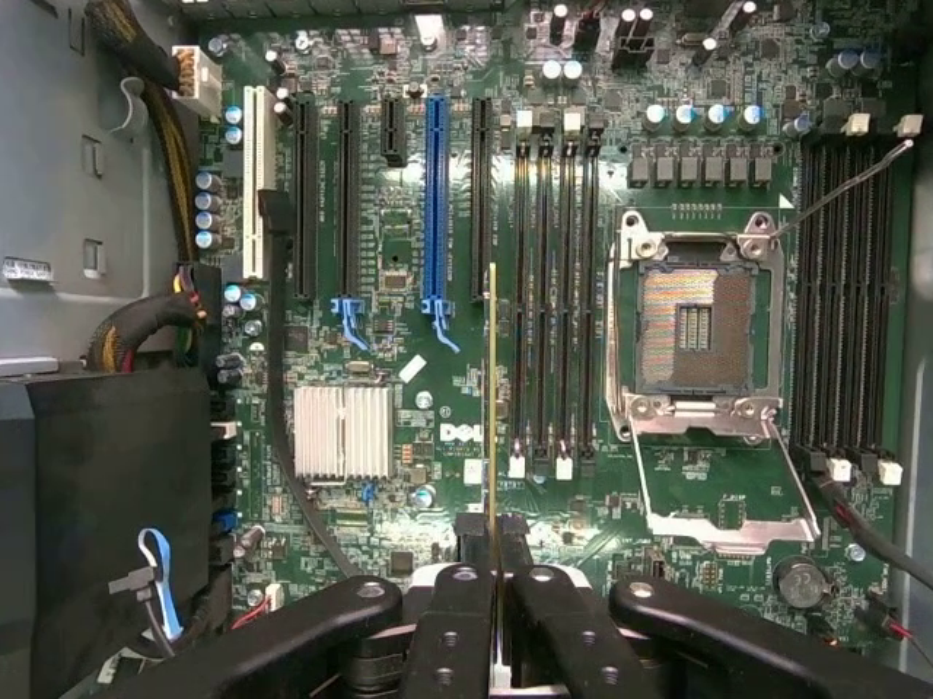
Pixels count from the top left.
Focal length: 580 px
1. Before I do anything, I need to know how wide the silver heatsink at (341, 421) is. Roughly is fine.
4 centimetres
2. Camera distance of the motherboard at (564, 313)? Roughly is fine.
26 centimetres
